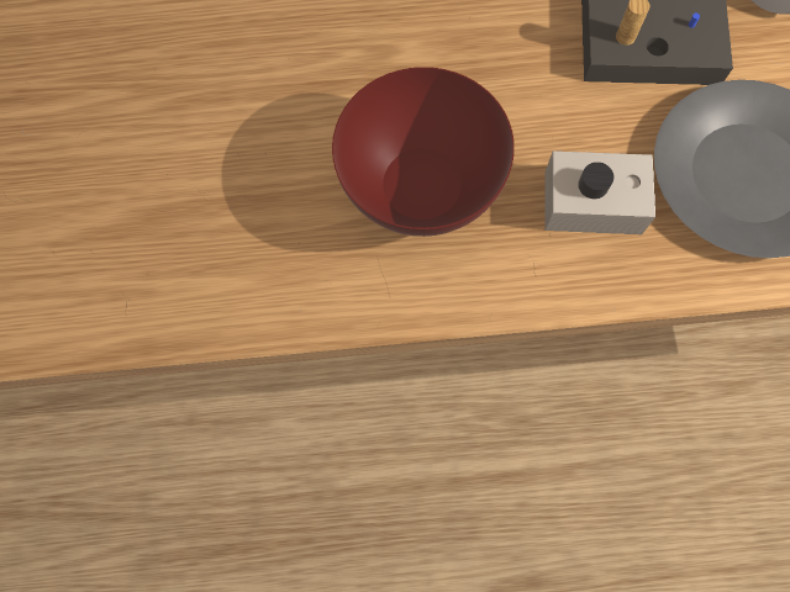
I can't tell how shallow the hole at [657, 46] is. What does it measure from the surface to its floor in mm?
13
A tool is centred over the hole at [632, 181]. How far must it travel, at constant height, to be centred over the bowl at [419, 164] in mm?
161
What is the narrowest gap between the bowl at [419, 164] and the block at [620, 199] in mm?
37
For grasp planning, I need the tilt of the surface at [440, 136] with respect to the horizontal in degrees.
46
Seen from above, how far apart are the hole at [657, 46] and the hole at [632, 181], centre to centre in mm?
133
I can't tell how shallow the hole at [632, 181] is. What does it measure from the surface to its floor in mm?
4
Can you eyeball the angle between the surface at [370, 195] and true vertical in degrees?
42
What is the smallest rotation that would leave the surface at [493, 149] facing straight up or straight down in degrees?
61
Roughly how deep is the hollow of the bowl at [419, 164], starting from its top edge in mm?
63
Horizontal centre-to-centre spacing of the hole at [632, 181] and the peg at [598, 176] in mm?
30
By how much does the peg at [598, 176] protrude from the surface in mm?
15
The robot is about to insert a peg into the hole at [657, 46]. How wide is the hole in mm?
18
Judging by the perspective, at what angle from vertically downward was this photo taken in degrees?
18
